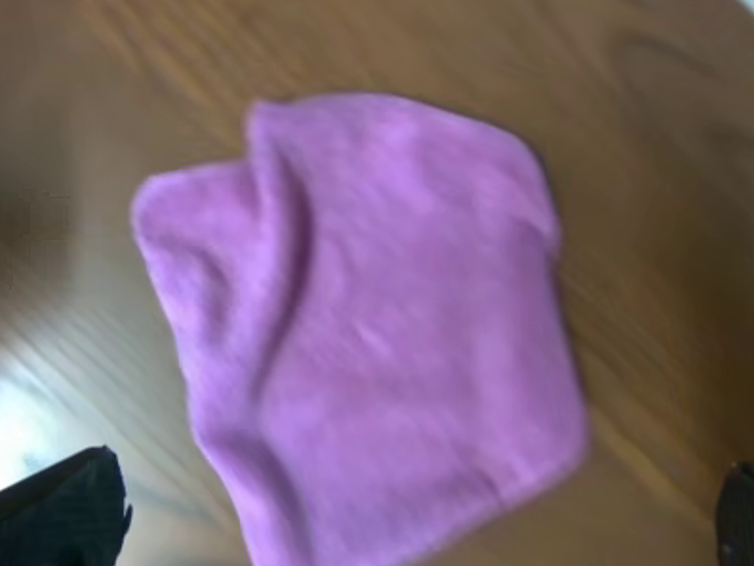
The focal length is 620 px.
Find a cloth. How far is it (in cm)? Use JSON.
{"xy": [353, 248], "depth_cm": 39.6}
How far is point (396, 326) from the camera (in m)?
0.397
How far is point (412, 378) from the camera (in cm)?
39.7
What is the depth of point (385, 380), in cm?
39.3
